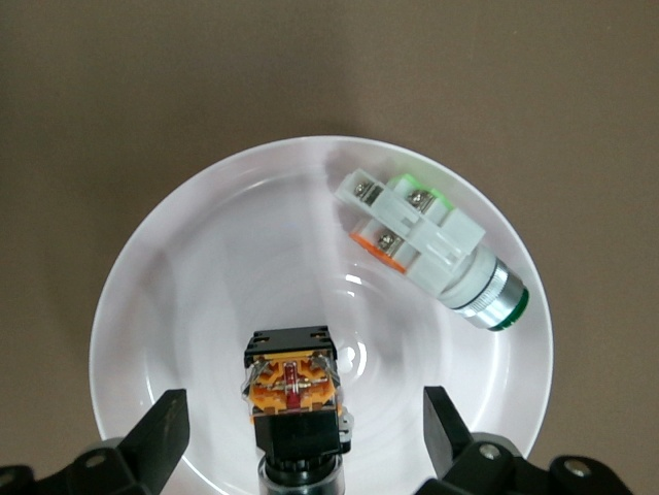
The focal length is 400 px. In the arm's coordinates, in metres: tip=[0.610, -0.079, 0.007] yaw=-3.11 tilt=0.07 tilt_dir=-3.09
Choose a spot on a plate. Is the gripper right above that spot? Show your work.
Plate: pixel (245, 252)
Where the gripper would land: (305, 394)
Error right in the picture ≈ -0.023 m
Error up in the picture ≈ 0.058 m
Picture right, in the arm's axes = (cos(yaw), sin(yaw)) = (cos(-3.11), sin(-3.11)) = (-1.000, -0.032)
Picture up, in the arm's axes = (-sin(yaw), cos(yaw)) = (0.032, -1.000)
Move = error right · picture right + error up · picture up = -0.023 · (-1.000, -0.032) + 0.058 · (0.032, -1.000) = (0.025, -0.057) m
Target = tip + move = (0.610, -0.079) + (0.025, -0.057) = (0.635, -0.136) m
Length of the move = √(0.025² + (-0.057)²) = 0.062 m
Lined up (within 0.02 m)? 0.062 ≥ 0.02, so no
